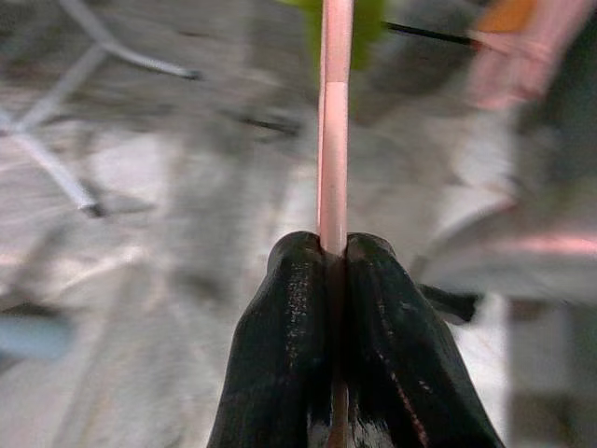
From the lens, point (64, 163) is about 98.4 centimeters away.
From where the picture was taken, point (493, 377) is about 82.4 centimeters away.
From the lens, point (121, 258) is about 88.9 centimeters away.
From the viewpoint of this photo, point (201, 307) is 84.6 centimeters away.
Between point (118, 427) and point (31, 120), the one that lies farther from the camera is point (31, 120).
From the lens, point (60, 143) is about 101.1 centimeters away.
